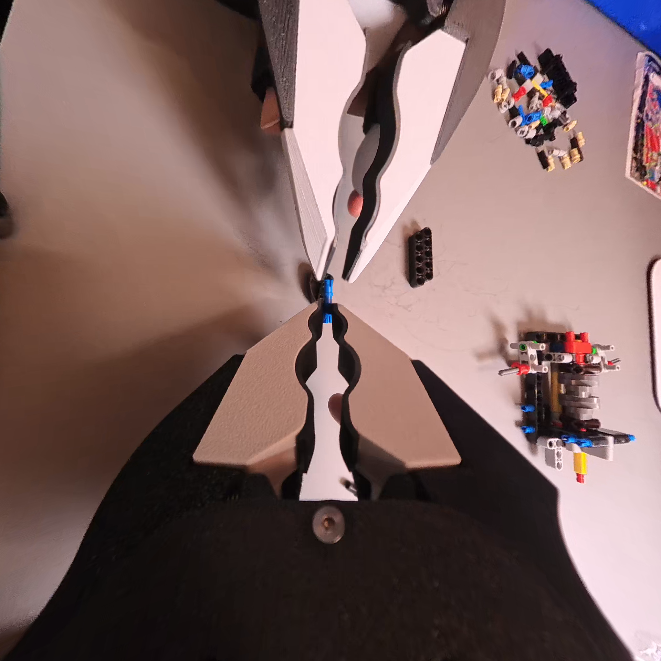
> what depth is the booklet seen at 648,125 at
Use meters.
I'd estimate 0.311 meters.
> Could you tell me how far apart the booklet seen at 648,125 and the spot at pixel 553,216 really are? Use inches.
Best guess: 8.2 inches.
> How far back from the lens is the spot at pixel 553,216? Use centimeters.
Roughly 25.2 centimeters.
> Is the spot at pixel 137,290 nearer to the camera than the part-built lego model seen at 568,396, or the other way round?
The spot at pixel 137,290, it seems.
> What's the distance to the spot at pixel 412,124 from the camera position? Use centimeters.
Close to 11.5 centimeters.
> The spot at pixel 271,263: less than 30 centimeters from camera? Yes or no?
Yes
